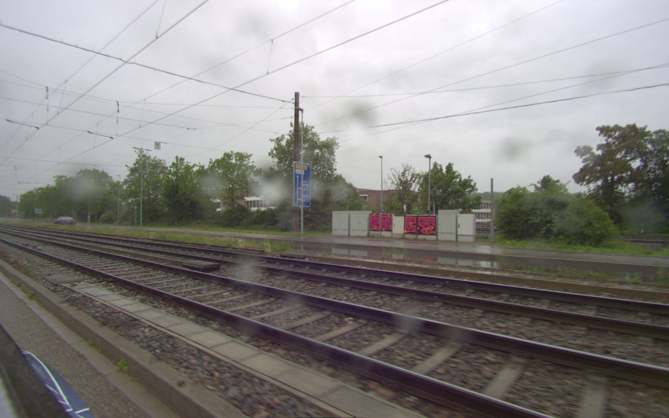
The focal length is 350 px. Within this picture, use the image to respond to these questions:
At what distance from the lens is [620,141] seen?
2901 cm

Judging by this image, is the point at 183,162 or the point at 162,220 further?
the point at 162,220

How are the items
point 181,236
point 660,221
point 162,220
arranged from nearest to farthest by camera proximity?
point 181,236, point 660,221, point 162,220

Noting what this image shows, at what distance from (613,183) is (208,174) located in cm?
4745

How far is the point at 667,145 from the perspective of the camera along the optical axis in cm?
2678

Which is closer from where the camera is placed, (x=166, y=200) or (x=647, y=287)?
(x=647, y=287)

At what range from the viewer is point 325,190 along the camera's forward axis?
1751 inches

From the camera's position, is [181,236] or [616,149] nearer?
[181,236]

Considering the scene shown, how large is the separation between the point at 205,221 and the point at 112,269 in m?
49.0

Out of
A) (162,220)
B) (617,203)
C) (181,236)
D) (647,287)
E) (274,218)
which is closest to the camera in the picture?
(647,287)

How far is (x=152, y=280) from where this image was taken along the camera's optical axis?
66.4ft

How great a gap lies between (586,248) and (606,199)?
21845 mm

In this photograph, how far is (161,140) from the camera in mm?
20302

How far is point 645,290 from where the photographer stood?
6.32m

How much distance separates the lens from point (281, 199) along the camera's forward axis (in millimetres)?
41950

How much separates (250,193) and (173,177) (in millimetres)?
12138

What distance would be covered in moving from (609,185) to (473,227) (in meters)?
20.4

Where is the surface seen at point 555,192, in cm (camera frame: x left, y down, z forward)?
(-1102, -75, 1694)

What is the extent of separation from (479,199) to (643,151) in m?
12.9

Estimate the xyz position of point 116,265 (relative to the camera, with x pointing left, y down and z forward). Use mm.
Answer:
(6567, 1746, 10717)

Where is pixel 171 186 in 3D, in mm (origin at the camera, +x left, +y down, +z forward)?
(26249, -3419, 57831)

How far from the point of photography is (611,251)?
12.6 m

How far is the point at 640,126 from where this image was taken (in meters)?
29.5
